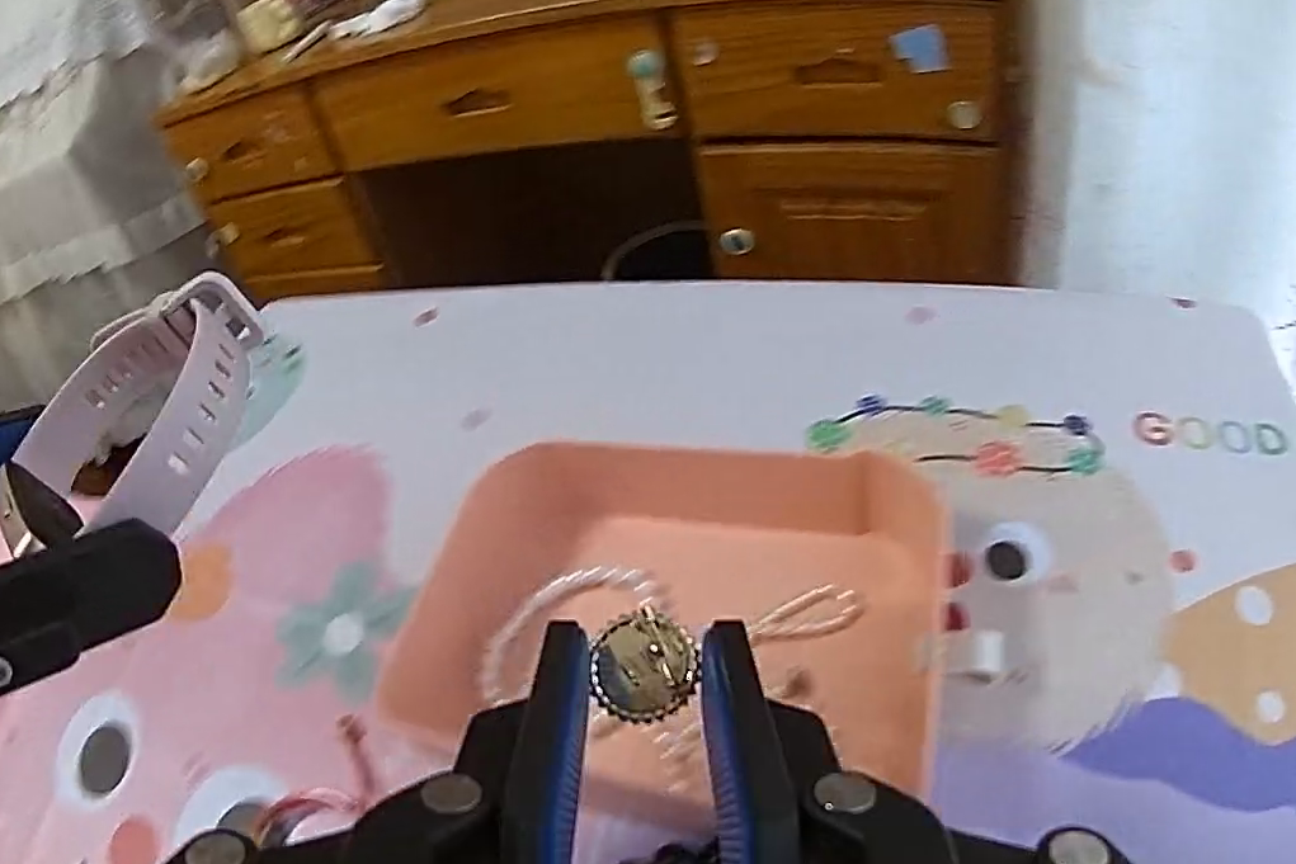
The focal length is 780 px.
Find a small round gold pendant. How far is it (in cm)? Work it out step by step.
Pixel: (642, 657)
Edge pixels: (644, 608), (644, 722)
Apparent span = 722 − 608 = 114 px
Actual span ≈ 1.9 cm
Distance = focal length × actual span / apparent span = 780 × 1.9 / 114 = 13.0 cm
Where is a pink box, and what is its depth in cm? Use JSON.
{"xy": [735, 532], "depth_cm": 30.8}
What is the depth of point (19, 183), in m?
1.015
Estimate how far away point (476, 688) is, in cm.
27.3
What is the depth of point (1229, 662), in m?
0.216
